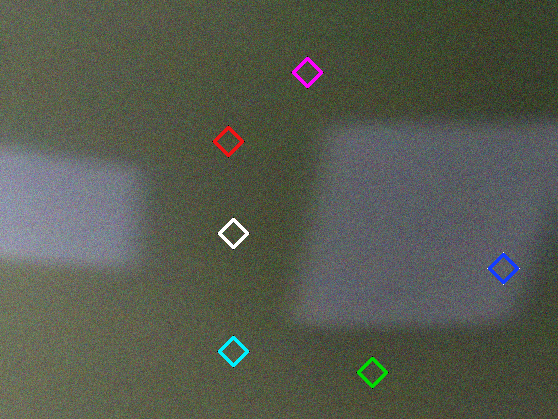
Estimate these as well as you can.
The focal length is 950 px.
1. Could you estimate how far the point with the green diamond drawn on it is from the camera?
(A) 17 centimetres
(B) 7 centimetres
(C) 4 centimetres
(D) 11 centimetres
(C) 4 centimetres
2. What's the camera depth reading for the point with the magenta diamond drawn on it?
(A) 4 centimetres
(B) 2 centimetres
(A) 4 centimetres
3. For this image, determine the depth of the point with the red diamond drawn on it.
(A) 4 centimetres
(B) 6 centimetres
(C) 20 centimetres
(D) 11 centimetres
(A) 4 centimetres
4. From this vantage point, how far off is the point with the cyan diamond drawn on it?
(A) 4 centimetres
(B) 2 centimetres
(A) 4 centimetres
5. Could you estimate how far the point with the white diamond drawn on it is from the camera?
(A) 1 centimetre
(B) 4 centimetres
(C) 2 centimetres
(B) 4 centimetres
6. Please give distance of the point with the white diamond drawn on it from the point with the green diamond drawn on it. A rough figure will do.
1 centimetre
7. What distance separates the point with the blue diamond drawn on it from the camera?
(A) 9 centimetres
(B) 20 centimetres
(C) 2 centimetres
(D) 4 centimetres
(D) 4 centimetres
